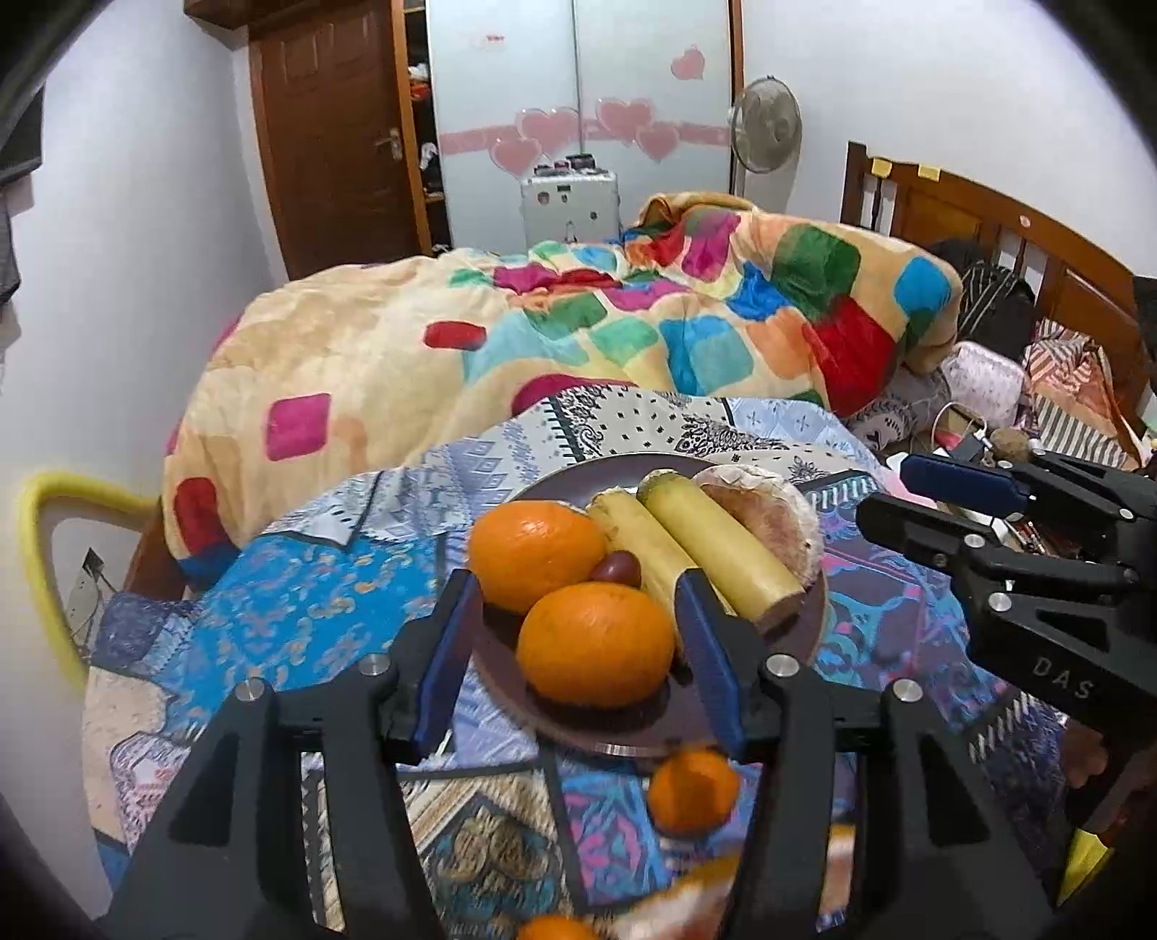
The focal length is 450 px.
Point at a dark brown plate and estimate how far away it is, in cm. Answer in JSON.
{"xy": [796, 637], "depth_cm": 19.0}
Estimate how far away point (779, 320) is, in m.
0.551
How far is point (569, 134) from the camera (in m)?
1.529
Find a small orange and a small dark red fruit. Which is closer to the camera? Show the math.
Small orange: pixel (693, 792), depth ~ 13.1 cm
Small dark red fruit: pixel (617, 568), depth ~ 19.6 cm
Comparison: 13.1 < 19.6
Answer: small orange
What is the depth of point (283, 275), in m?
2.008
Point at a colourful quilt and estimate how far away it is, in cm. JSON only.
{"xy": [579, 340], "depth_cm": 55.0}
